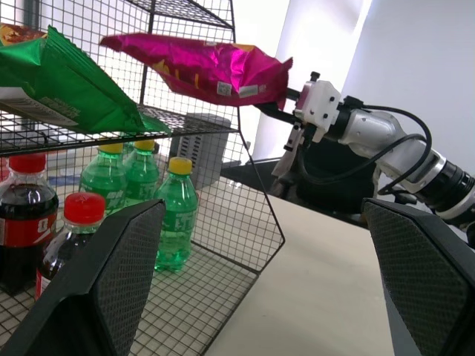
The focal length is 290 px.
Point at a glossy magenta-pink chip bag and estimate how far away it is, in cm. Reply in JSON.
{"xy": [233, 74], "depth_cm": 29.2}
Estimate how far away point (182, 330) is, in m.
0.321
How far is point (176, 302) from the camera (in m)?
0.356
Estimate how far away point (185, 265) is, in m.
0.429
